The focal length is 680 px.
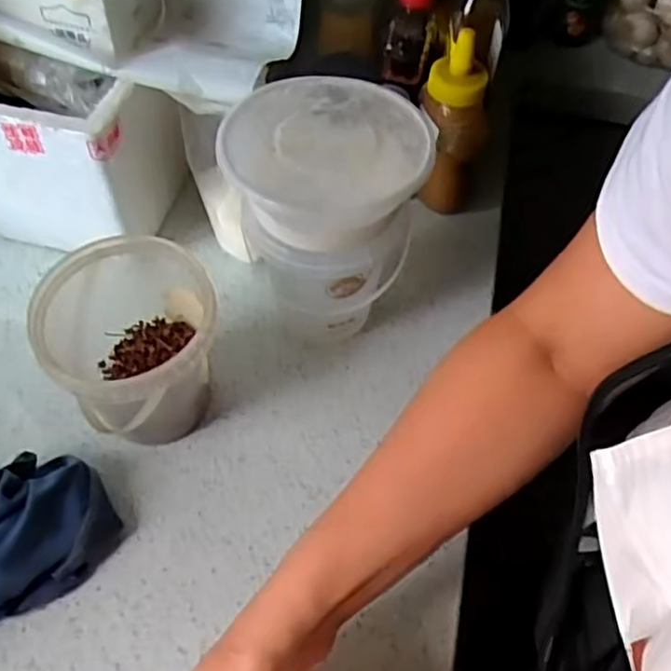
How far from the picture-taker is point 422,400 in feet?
1.265

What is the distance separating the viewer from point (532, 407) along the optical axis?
36.8 centimetres

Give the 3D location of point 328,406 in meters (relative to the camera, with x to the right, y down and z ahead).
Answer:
(-0.006, 0.057, 0.569)

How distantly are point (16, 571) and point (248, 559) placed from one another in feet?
0.494

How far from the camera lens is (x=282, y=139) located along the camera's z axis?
1.487ft

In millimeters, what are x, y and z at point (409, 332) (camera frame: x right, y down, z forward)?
(66, -4, 607)

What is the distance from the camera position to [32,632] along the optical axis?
0.477m

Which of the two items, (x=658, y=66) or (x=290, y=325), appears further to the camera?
(x=658, y=66)

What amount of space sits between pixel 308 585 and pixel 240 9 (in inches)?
17.90

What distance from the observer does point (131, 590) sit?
49.2 cm

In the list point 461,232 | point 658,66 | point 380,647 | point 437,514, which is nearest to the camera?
point 437,514

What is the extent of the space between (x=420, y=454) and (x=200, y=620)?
0.216 m

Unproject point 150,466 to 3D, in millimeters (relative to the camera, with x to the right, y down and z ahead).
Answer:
(-141, 99, 538)

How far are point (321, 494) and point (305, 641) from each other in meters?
0.161

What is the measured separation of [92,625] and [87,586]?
0.084 feet

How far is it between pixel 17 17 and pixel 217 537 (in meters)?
0.416

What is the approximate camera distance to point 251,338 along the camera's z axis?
60.0 cm

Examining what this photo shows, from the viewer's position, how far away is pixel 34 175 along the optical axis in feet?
1.835

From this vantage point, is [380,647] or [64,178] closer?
[380,647]

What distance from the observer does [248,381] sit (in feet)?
1.898

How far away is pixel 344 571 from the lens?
14.60 inches

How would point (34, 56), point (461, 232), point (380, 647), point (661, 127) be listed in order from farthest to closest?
1. point (461, 232)
2. point (34, 56)
3. point (380, 647)
4. point (661, 127)

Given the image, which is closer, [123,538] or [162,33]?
[123,538]
